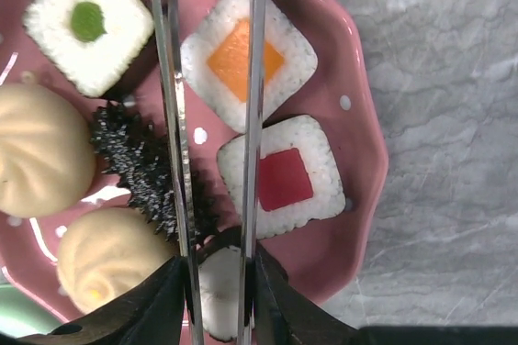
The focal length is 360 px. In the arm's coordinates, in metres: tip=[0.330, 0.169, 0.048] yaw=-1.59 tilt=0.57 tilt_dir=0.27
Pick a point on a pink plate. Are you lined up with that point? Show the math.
Pink plate: pixel (320, 254)
Going straight down, the gripper lands at: (219, 259)
Gap right in the image ≈ 0.043 m
Gap up in the image ≈ -0.004 m
Image right, in the arm's axes = (cos(yaw), sin(yaw)) = (cos(-1.59), sin(-1.59)) = (-0.019, -1.000)
Image up, in the arm's axes = (-sin(yaw), cos(yaw)) = (1.000, -0.019)
Move = gap right × image right + gap up × image up = 0.043 × (-0.019, -1.000) + (-0.004) × (1.000, -0.019) = (-0.005, -0.043) m
Target = tip + move = (0.330, 0.169) + (-0.005, -0.043) = (0.325, 0.126) m
Length of the move = √((-0.005)² + (-0.043)²) = 0.043 m
Lined up (within 0.02 m)? 0.043 ≥ 0.02, so no
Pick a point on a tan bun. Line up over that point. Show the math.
Tan bun: pixel (25, 158)
Going straight down, the gripper lands at: (219, 259)
Gap right in the image ≈ -0.076 m
Gap up in the image ≈ 0.043 m
Image right, in the arm's axes = (cos(yaw), sin(yaw)) = (cos(-1.59), sin(-1.59)) = (-0.019, -1.000)
Image up, in the arm's axes = (-sin(yaw), cos(yaw)) = (1.000, -0.019)
Move = gap right × image right + gap up × image up = -0.076 × (-0.019, -1.000) + 0.043 × (1.000, -0.019) = (0.044, 0.075) m
Target = tip + move = (0.330, 0.169) + (0.044, 0.075) = (0.374, 0.244) m
Length of the move = √(0.044² + 0.075²) = 0.087 m
Lined up already (within 0.02 m)? 0.087 ≥ 0.02, so no
